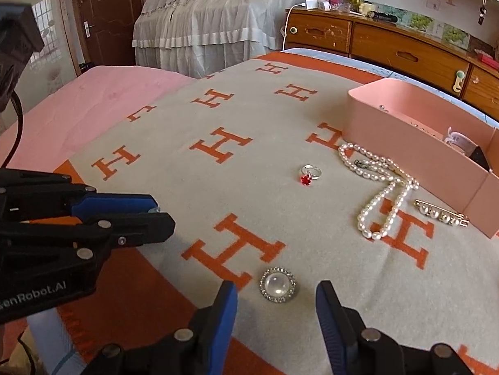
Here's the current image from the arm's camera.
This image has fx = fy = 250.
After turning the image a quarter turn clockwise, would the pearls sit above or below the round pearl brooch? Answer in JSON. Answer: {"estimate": "below"}
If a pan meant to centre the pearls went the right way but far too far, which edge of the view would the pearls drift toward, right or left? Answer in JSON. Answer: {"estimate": "left"}
